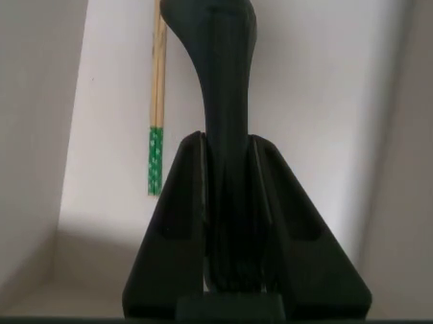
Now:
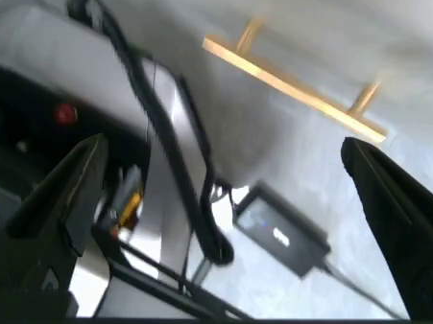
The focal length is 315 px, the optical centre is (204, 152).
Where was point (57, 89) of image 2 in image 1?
out of view
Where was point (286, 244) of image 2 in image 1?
out of view
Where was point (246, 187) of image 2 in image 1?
out of view
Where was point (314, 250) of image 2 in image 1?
out of view
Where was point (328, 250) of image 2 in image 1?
out of view
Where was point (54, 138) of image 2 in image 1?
out of view
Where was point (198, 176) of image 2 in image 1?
out of view
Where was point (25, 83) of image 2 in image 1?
out of view
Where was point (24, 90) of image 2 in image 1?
out of view
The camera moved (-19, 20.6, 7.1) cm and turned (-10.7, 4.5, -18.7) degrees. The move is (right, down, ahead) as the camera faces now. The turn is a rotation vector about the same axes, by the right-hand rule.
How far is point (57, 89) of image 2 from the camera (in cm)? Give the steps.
In image 1: out of view, so can't triangulate
Depth by eye: about 47.5 cm
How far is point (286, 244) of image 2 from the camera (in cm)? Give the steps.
In image 1: out of view, so can't triangulate
Depth by eye: about 71.6 cm
